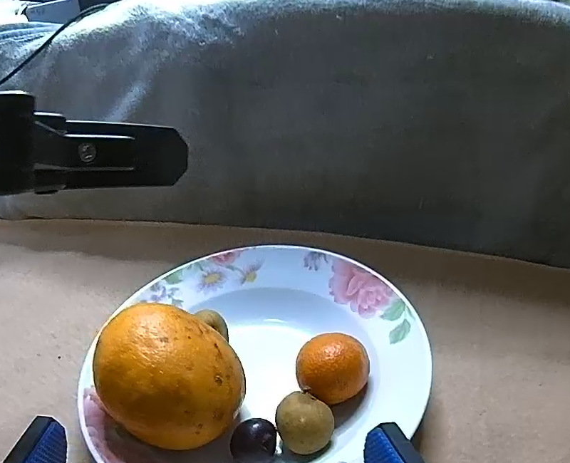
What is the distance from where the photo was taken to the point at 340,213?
0.31 m

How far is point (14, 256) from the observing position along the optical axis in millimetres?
366

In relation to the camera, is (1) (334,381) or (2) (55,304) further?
(2) (55,304)

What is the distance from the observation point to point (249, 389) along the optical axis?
22.2 cm

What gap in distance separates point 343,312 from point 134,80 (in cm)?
21.0

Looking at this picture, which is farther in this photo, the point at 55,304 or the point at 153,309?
the point at 55,304

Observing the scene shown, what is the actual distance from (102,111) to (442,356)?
0.29 m

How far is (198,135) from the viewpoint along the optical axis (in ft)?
0.96

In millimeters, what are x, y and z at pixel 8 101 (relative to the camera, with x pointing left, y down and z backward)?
(52, -28, -71)

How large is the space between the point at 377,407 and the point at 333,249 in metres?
0.14

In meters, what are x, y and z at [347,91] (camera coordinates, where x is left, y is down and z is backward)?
(-0.040, -0.086, -0.259)

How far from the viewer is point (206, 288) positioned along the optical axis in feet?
0.90

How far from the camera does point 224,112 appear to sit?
282 millimetres

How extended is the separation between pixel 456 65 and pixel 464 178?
0.07 metres

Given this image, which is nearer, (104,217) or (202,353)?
(202,353)

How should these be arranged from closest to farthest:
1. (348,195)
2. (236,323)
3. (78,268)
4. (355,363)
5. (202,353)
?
(202,353), (355,363), (236,323), (348,195), (78,268)

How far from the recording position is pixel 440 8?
0.22 meters

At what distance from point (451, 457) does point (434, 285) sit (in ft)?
0.39

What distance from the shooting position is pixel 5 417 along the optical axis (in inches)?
8.34

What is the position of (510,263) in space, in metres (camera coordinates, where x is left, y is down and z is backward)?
(-0.159, 0.015, -0.280)

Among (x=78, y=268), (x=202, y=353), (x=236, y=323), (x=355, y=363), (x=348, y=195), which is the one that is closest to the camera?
(x=202, y=353)

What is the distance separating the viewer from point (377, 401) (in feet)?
0.64

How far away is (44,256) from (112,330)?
9.23 inches
